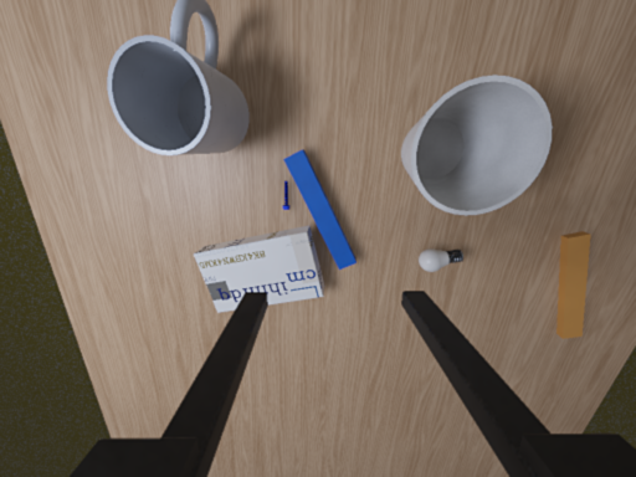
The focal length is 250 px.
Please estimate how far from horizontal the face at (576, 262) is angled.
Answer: 0 deg.
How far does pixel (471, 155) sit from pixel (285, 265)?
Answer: 20.0 cm.
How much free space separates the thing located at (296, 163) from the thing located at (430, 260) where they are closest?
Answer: 6.5 cm.
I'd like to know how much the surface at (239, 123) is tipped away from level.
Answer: 90 deg.
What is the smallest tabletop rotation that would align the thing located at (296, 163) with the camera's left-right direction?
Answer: 64 deg.
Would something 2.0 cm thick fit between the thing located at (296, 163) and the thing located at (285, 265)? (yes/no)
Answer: No.
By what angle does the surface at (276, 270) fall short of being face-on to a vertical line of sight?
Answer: 0 deg.
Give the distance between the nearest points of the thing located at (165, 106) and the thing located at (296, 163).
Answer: 4.5 cm.
